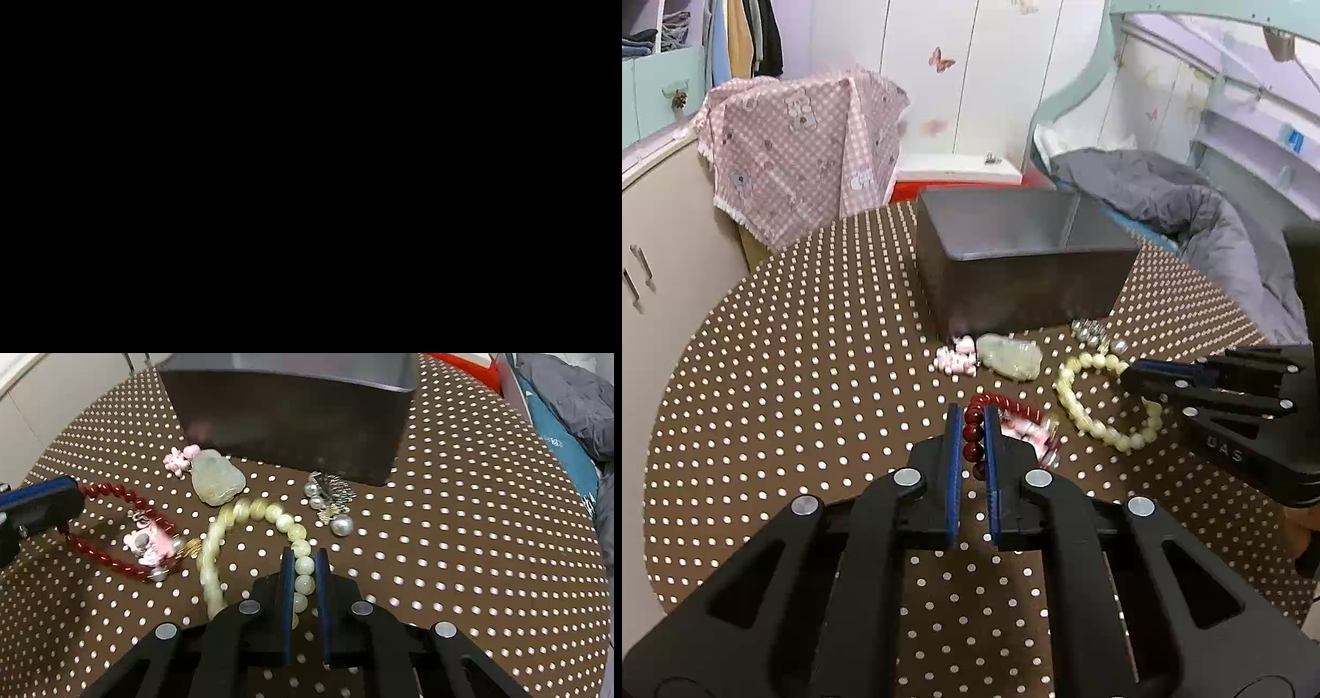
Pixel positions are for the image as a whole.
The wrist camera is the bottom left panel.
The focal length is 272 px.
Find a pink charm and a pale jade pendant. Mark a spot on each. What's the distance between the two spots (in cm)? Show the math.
Pink charm: pixel (150, 542), depth ≈ 13.6 cm
Pale jade pendant: pixel (216, 479), depth ≈ 15.8 cm
Difference across the image ≈ 5.1 cm
Depth difference = 15.8 - 13.6 = 2.2 cm
Distance = sqrt(difference across the image^2 + depth difference^2) = sqrt(5.1^2 + 2.2^2) = 5.6 cm
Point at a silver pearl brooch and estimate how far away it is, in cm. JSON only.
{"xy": [332, 498], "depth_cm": 15.3}
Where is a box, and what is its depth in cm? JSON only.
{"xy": [295, 396], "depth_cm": 12.4}
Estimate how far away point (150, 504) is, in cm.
15.4
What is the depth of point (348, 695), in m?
0.093
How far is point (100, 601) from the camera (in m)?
0.116
